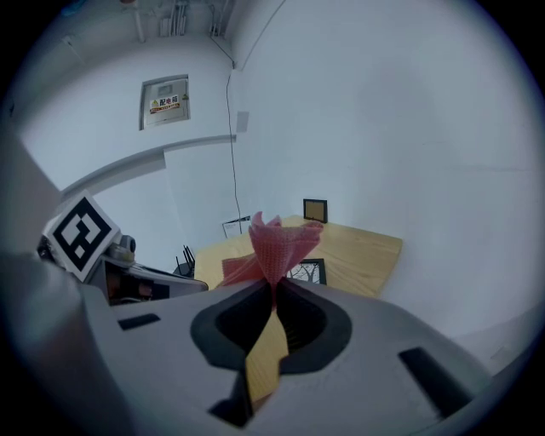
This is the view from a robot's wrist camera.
The camera is separated from the crumpled pink cloth located at 277,243 by 0.094 meters.
Point 168,157 is at a depth of 0.871 meters.
The distance between the lens and point 272,165 is 0.858 meters.
Seen from the camera, of point 254,199 and point 258,295 the further one is point 254,199.
Of point 187,138 and point 180,260, the shallower in depth is point 187,138.
From the lens, point 180,138 is about 0.855 meters away.
